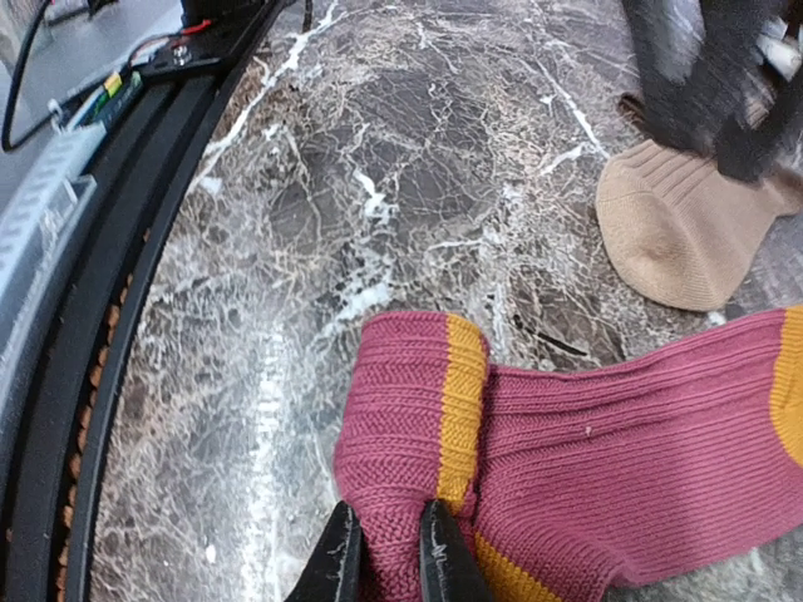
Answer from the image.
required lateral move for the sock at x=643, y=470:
right
